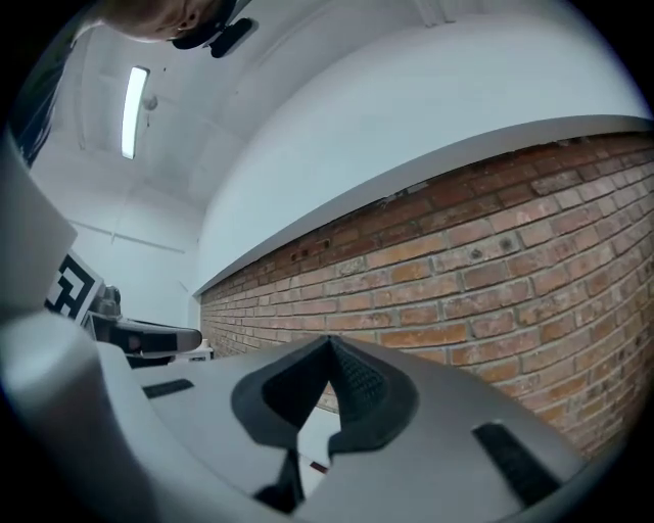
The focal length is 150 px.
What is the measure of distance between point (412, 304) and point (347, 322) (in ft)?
0.68

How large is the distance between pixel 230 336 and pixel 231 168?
2151 millimetres

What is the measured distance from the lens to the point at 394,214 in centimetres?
45.5

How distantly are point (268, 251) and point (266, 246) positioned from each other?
0.206 ft

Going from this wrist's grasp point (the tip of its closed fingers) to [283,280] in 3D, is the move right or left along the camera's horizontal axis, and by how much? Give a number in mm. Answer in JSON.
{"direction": "left", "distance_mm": 213}

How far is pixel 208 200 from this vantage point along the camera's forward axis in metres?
2.32

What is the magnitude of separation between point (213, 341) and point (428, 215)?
2.08m

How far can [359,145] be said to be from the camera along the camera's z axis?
1.362 ft

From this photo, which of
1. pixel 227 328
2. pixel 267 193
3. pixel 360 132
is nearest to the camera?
pixel 360 132

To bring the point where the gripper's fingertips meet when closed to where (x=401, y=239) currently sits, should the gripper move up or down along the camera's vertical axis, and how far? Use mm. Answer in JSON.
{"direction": "up", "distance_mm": 122}

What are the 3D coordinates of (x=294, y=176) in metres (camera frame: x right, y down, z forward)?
(-0.146, -0.371, 0.601)

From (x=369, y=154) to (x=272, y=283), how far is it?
71.3cm

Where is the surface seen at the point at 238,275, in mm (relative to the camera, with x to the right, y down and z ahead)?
(-705, 97, 1104)

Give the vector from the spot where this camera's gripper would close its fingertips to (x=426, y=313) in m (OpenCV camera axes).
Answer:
(0.258, 0.076, 0.243)

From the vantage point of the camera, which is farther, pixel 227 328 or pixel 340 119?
pixel 227 328

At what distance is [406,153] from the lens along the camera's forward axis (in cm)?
31.4

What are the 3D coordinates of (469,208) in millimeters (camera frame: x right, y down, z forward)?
(380, -146, 320)

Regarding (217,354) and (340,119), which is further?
(217,354)

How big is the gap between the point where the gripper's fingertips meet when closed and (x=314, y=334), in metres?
0.50

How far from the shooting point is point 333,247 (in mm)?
578

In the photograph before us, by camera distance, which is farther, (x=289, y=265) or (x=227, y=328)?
(x=227, y=328)

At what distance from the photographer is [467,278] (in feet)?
1.00

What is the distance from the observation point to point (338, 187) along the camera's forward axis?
0.43 metres

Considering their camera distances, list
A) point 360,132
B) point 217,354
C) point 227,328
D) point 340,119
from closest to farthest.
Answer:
point 360,132, point 340,119, point 227,328, point 217,354

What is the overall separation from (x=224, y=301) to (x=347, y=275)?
1296mm

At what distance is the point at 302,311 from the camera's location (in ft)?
2.00

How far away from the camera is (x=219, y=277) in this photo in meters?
1.13
